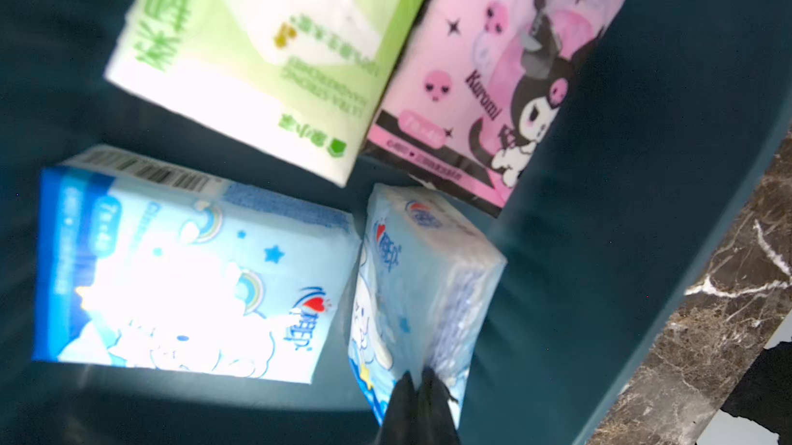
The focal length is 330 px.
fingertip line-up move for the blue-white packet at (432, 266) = right: 0.4 centimetres, then up: 3.7 centimetres
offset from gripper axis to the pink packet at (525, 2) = right: 2.8 centimetres, then up: 9.4 centimetres
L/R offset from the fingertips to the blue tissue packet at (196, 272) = left: 5.7 centimetres
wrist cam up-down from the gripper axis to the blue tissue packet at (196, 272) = up: 3.5 centimetres
